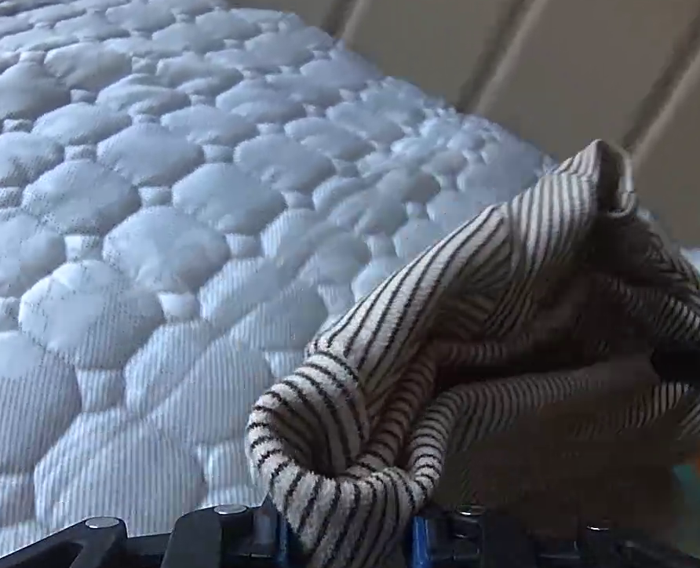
> When you look at this photo, can you tell me which of the two, the surface at (34,25) or the quilted mattress located at (32,265), is positioned farther away from the camera that took it?
the surface at (34,25)
> how far between the surface at (245,201) and the quilted mattress located at (32,265)
Write numbers in words.
fifteen centimetres
> What's the distance from my viewpoint to the surface at (93,287)? Write numbers in words.
twenty-nine centimetres
> Camera distance of the surface at (516,560)? Write numbers in words.
eight centimetres
> How far back from the lens is the surface at (245,201)? Write numbers in words.
thirty-nine centimetres
> Give the depth of the surface at (45,473) relative to the camera. Write numbers in words.
twenty-one centimetres
> Say the depth of the surface at (114,543). Write numbers in words.
nine centimetres
> What's the distance to the surface at (41,92) from the camera position? Write numbers in words.
forty centimetres
